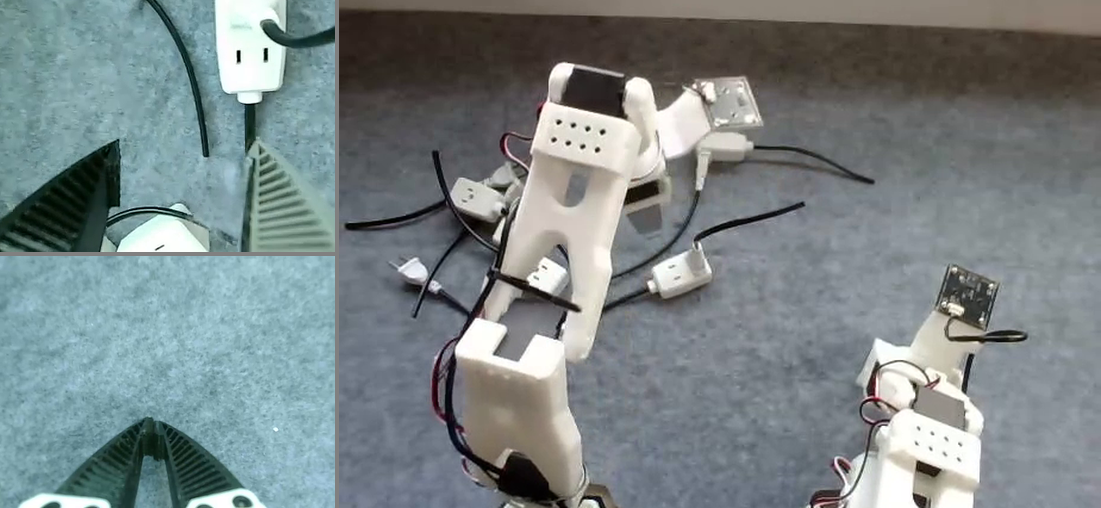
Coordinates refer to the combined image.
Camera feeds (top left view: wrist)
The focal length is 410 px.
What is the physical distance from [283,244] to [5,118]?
0.183m

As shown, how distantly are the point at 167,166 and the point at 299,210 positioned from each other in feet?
0.445

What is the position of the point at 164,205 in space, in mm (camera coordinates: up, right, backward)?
(-45, -2, -240)

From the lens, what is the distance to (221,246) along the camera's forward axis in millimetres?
248

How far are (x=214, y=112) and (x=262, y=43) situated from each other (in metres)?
0.050

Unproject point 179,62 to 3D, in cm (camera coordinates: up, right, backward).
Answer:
(3.2, 0.6, -20.6)

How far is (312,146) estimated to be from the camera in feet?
0.715

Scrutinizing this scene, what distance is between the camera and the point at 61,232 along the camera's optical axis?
93 millimetres

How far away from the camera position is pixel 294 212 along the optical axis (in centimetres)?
9.7

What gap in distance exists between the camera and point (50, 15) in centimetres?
20.3

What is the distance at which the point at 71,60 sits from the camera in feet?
0.691

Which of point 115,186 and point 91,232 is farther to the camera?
point 115,186

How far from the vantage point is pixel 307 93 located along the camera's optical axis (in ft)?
0.680

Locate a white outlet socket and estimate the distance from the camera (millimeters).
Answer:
[250, 51], 180 millimeters

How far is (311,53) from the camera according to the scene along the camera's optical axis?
0.653 feet

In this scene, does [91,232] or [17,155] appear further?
[17,155]

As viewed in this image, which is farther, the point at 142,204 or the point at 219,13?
the point at 142,204

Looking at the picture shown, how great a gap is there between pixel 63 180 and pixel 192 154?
0.124m
